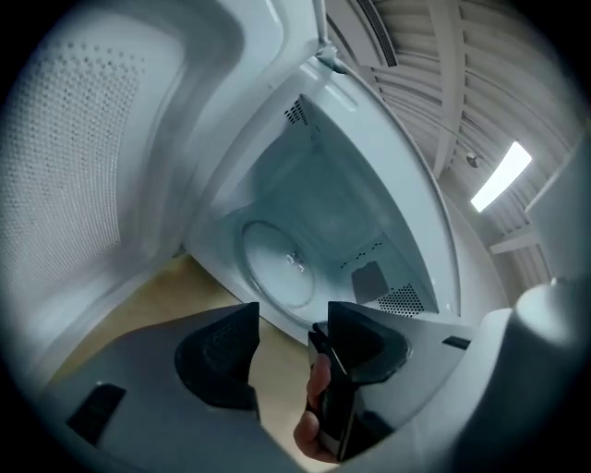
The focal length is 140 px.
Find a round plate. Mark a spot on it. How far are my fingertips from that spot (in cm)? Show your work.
Where the fingertips would meet: pixel (305, 300), depth ~ 11.0 cm
Round plate: pixel (276, 269), depth ~ 23.6 cm
Ahead = object depth - fingertip depth = 23.6 - 11.0 = 12.6 cm
Right of the fingertips ~ -4.2 cm
Down from the fingertips ~ 0.4 cm
Distance = sqrt(ahead**2 + right**2 + down**2) = sqrt(12.6**2 + (-4.2)**2 + 0.4**2) = 13.3 cm
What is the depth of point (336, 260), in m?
0.390
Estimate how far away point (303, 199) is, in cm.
34.2
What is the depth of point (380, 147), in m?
0.073
